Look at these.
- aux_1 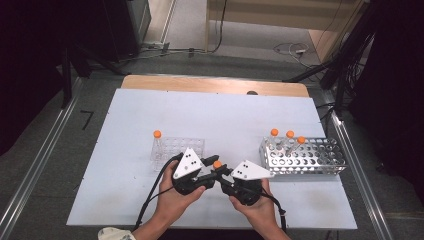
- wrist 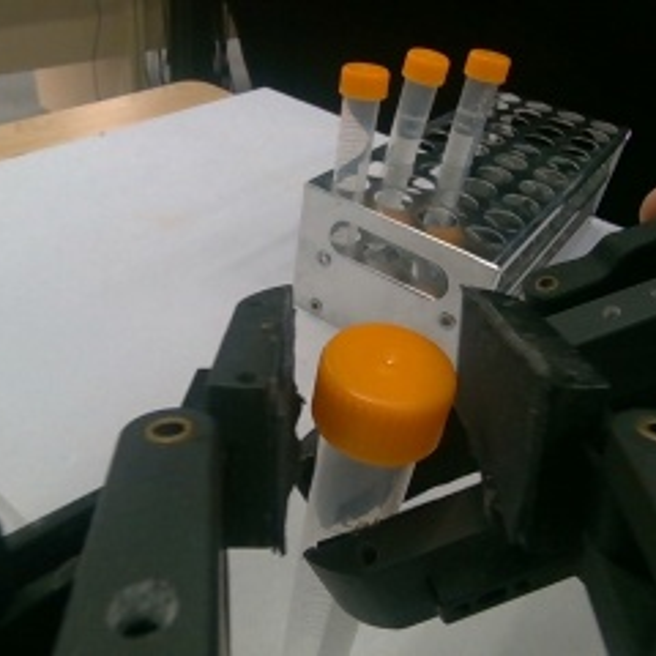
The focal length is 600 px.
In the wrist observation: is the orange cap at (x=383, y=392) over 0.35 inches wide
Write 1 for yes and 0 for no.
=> 1
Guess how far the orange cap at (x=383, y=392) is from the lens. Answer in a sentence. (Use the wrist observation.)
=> I'd say 3.3 inches.
